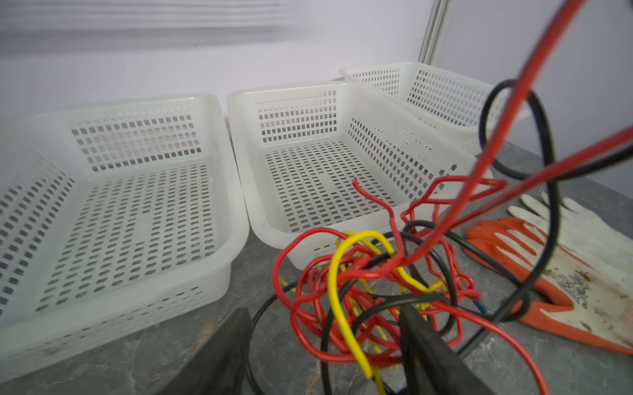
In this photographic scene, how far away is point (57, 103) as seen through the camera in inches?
14.10

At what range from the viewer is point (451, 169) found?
0.28m

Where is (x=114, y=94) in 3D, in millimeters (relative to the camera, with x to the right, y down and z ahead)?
(-361, -163, 388)

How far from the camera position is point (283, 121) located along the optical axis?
44.5cm

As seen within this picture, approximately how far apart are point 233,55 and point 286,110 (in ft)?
0.50

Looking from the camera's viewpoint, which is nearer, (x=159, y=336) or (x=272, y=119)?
(x=159, y=336)

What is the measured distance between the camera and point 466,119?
0.52 meters

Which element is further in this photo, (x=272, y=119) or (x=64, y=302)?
(x=272, y=119)

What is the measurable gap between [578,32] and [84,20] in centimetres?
87.0

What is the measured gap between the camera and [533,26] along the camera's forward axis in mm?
488

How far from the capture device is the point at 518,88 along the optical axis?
72 mm

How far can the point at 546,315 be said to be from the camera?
0.734 feet

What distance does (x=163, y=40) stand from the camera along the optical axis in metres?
0.39

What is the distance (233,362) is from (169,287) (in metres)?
0.09

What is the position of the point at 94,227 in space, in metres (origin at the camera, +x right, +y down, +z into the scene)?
(-0.302, 0.041, 0.296)

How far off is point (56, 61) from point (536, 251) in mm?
717
